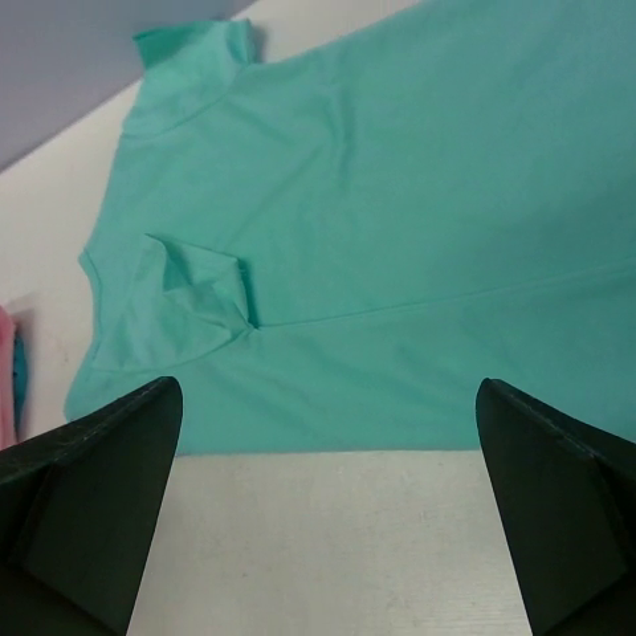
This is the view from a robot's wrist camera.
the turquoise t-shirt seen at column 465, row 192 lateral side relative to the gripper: right
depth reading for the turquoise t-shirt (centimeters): 36.0
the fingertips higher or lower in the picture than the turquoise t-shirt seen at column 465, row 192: lower
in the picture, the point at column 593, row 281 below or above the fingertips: above
